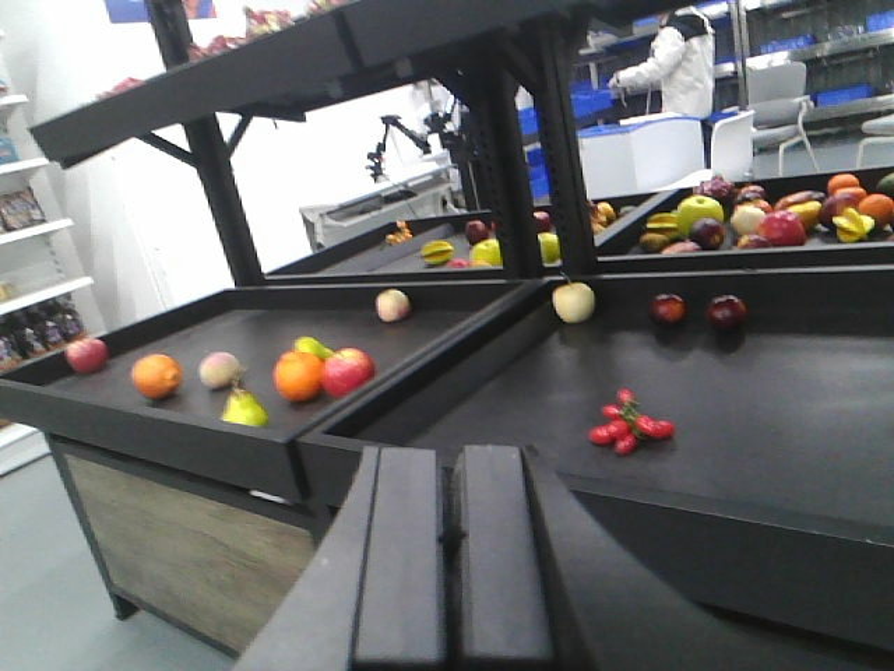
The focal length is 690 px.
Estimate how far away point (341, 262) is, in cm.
255.1
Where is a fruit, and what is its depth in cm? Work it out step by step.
Pixel: (157, 376)
Edge pixels: (140, 358), (173, 392)
Size in pixels = √((173 − 140)² + (392 − 358)²) = 47 px
Real size ≈ 9.6 cm
Depth = focal length × real size ÷ size in pixels = 690 × 9.6 ÷ 47 = 140.9 cm
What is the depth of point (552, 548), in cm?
9.1
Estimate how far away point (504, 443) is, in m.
0.943
